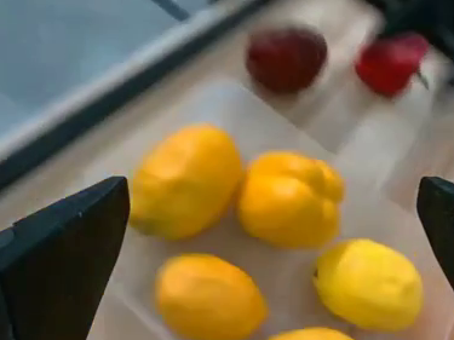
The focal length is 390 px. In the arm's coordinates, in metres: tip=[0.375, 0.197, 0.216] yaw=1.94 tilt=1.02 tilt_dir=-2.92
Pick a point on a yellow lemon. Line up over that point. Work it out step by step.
Yellow lemon: pixel (211, 305)
Going straight down, the gripper lands at: (197, 323)
Offset right in the image: about 0.007 m
Offset up in the image: about 0.010 m
Image right, in the arm's axes = (cos(yaw), sin(yaw)) = (cos(1.94), sin(1.94)) = (-0.361, 0.933)
Image up, in the arm's axes = (-sin(yaw), cos(yaw)) = (-0.933, -0.361)
Move = offset right * image right + offset up * image up = 0.007 * (-0.361, 0.933) + 0.010 * (-0.933, -0.361) = (-0.012, 0.003) m
Goal = tip + move = (0.375, 0.197) + (-0.012, 0.003) = (0.363, 0.200) m
Distance to move = sqrt((-0.012)^2 + 0.003^2) = 0.012 m
Lined up to begin with (within 0.02 m)? 0.012 < 0.02, so yes
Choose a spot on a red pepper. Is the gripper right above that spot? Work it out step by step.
Red pepper: pixel (389, 61)
Going straight down, the gripper lands at: (197, 323)
Offset right in the image: about 0.201 m
Offset up in the image: about 0.283 m
Image right, in the arm's axes = (cos(yaw), sin(yaw)) = (cos(1.94), sin(1.94)) = (-0.361, 0.933)
Image up, in the arm's axes = (-sin(yaw), cos(yaw)) = (-0.933, -0.361)
Move = offset right * image right + offset up * image up = 0.201 * (-0.361, 0.933) + 0.283 * (-0.933, -0.361) = (-0.337, 0.085) m
Goal = tip + move = (0.375, 0.197) + (-0.337, 0.085) = (0.038, 0.282) m
Distance to move = sqrt((-0.337)^2 + 0.085^2) = 0.348 m
Lined up (within 0.02 m)? 0.348 >= 0.02, so no
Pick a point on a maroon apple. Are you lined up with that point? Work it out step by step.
Maroon apple: pixel (286, 49)
Going straight down, the gripper lands at: (197, 323)
Offset right in the image: about 0.071 m
Offset up in the image: about 0.256 m
Image right, in the arm's axes = (cos(yaw), sin(yaw)) = (cos(1.94), sin(1.94)) = (-0.361, 0.933)
Image up, in the arm's axes = (-sin(yaw), cos(yaw)) = (-0.933, -0.361)
Move = offset right * image right + offset up * image up = 0.071 * (-0.361, 0.933) + 0.256 * (-0.933, -0.361) = (-0.264, -0.026) m
Goal = tip + move = (0.375, 0.197) + (-0.264, -0.026) = (0.111, 0.171) m
Distance to move = sqrt((-0.264)^2 + (-0.026)^2) = 0.265 m
Lined up (within 0.02 m)? 0.265 >= 0.02, so no
